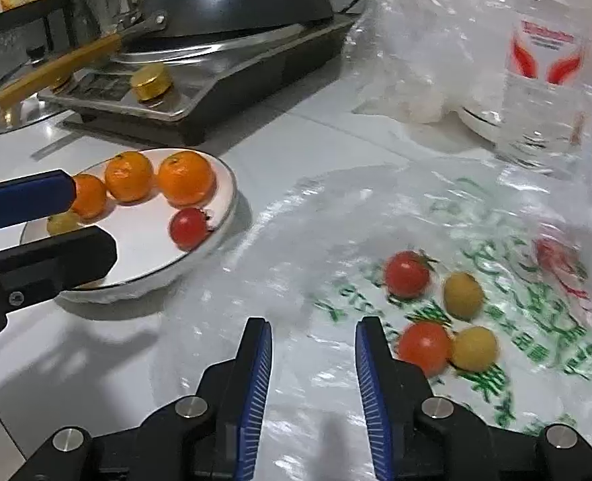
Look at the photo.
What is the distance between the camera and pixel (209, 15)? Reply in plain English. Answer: Pixel (209, 15) lies at roughly 45 centimetres from the camera.
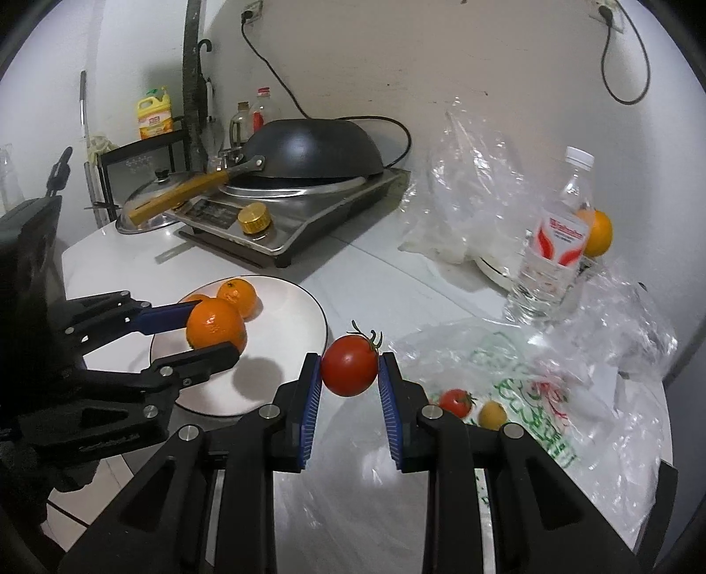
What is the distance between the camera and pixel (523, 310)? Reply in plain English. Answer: Pixel (523, 310) lies at roughly 26 centimetres from the camera.
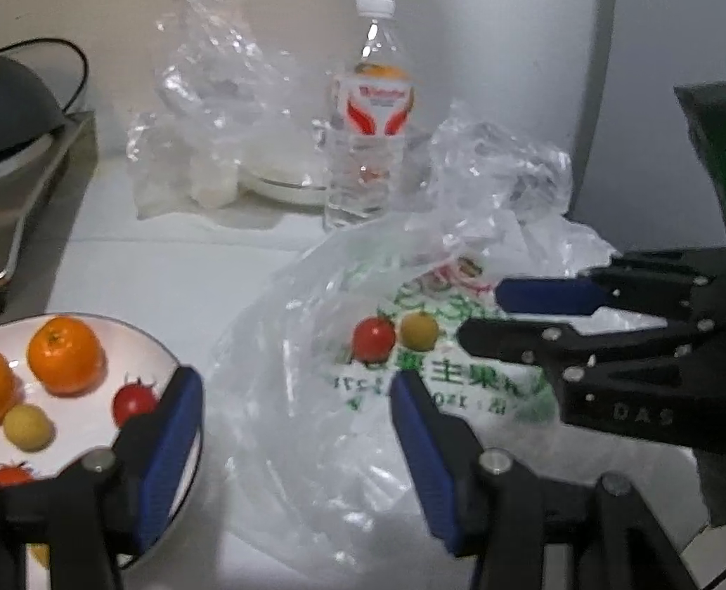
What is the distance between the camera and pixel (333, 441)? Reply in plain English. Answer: Pixel (333, 441) lies at roughly 22 centimetres from the camera.
